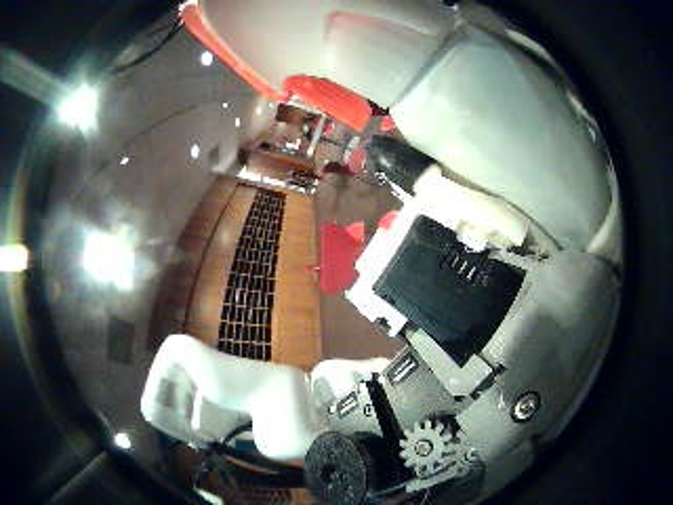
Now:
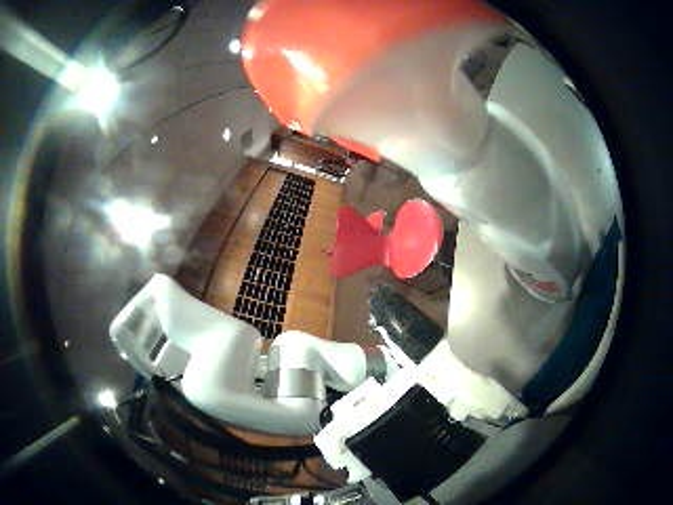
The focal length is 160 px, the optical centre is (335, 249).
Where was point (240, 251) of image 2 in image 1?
[217, 273]
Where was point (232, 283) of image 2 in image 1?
[213, 308]
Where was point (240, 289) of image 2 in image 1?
[222, 313]
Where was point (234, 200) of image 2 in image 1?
[205, 220]
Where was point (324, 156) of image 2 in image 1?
[293, 168]
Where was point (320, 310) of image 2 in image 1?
[306, 326]
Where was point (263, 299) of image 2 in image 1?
[247, 321]
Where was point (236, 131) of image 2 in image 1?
[204, 147]
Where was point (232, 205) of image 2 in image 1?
[203, 225]
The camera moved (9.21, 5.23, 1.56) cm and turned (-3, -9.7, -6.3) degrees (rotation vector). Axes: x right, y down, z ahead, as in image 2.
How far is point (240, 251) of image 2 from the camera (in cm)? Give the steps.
Same point in image 1: (217, 273)
Lens distortion: too large to triangulate
Depth by eye ≈ 260.0 cm
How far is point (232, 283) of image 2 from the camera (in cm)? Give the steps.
Same point in image 1: (213, 308)
Lens distortion: too large to triangulate
Depth by eye ≈ 234.9 cm
